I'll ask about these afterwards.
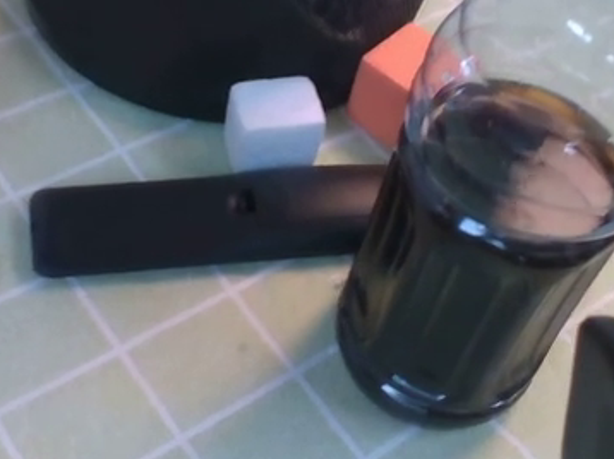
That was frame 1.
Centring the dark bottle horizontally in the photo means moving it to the left.
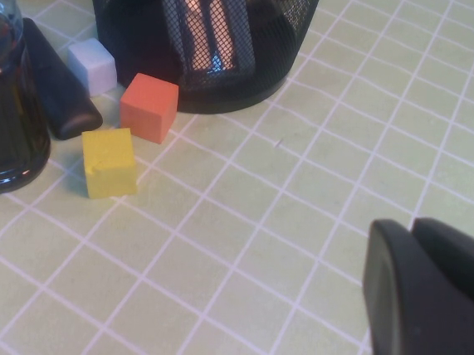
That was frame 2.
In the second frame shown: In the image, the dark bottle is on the left.
